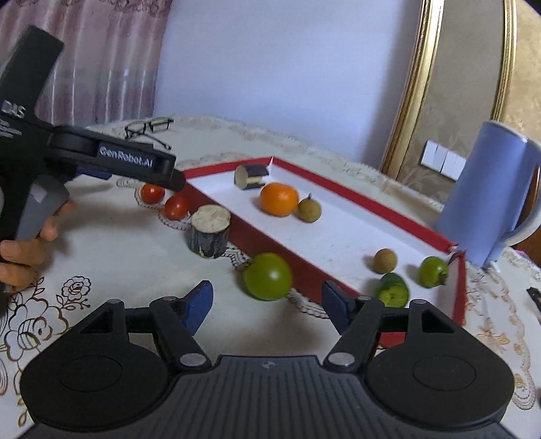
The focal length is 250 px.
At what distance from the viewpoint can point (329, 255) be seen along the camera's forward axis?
0.821 feet

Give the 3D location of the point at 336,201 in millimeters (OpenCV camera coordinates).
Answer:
(97, -34, 350)

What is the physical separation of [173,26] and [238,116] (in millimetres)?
697

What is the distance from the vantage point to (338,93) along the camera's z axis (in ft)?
2.867

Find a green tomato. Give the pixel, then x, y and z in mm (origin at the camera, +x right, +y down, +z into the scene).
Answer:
(268, 276), at (0, 35, 170)

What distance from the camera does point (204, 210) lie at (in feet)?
0.707

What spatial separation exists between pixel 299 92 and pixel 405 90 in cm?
43.0

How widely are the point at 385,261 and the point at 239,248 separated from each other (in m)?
0.143

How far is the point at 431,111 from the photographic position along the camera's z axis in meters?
0.685

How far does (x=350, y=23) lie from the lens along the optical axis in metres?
0.723

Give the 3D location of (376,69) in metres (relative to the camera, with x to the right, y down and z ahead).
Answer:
(0.419, -0.602, 0.772)

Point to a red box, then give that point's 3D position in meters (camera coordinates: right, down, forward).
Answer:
(372,206), at (0.142, -0.026, 0.323)

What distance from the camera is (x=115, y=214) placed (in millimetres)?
233

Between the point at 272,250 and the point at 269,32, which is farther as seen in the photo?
the point at 269,32

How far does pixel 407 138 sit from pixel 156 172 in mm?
867

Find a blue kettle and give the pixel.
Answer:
[487, 196]

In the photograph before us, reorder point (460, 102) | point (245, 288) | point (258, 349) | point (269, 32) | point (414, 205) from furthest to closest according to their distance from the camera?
point (269, 32), point (460, 102), point (414, 205), point (245, 288), point (258, 349)

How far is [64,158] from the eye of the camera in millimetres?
106

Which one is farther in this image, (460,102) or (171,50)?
(171,50)

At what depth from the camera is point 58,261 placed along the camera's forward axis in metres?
0.158
